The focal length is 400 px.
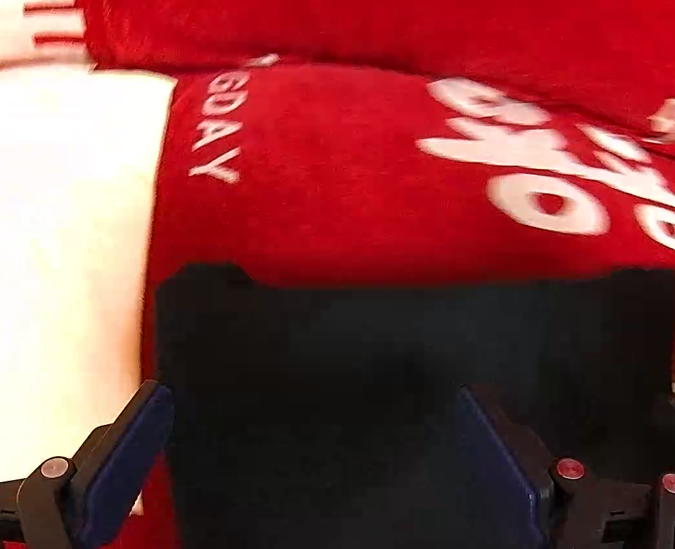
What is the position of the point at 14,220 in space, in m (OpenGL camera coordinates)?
(-0.217, 0.037, -0.205)

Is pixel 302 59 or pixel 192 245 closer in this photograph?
pixel 192 245

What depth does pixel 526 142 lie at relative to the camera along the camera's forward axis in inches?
13.24

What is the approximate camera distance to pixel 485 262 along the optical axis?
0.829ft

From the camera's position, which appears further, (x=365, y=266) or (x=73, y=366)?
(x=365, y=266)

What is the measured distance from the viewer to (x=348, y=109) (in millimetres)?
314

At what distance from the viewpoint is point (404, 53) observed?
0.33 metres

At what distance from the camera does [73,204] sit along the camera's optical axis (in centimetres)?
22.2

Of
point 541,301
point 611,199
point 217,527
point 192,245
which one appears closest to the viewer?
point 217,527

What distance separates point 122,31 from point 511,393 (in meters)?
0.40

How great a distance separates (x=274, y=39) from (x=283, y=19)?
0.02 m

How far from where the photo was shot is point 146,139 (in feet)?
0.87

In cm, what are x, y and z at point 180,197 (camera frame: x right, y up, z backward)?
(-10.1, 5.1, -24.4)

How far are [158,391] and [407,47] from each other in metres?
0.35

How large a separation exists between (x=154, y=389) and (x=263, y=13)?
0.31 m

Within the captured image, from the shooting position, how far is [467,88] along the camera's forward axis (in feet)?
1.21

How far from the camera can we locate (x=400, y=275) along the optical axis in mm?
236

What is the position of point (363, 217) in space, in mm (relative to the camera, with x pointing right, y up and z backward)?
(16, 36, -253)

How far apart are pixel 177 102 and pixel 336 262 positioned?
0.20 meters

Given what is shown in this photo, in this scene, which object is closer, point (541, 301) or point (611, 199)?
point (541, 301)

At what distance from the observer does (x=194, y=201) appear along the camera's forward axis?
0.801ft

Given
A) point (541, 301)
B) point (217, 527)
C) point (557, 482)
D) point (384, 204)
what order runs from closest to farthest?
1. point (557, 482)
2. point (217, 527)
3. point (541, 301)
4. point (384, 204)

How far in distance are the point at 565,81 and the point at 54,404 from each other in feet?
1.71
